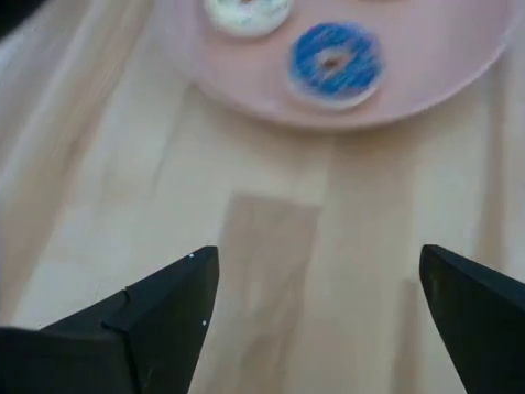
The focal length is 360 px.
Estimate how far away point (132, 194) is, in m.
0.18
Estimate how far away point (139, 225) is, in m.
0.18
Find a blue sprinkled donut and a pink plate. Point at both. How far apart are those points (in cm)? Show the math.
Blue sprinkled donut: pixel (335, 55), depth ~ 17.8 cm
Pink plate: pixel (443, 36), depth ~ 19.4 cm
Offset in the image plane ~ 6.3 cm
Depth offset = 19.4 - 17.8 = 1.6 cm
Distance = sqrt(offset in the image plane**2 + depth offset**2) = sqrt(6.3**2 + 1.6**2) = 6.5 cm
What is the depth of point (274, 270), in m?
0.17
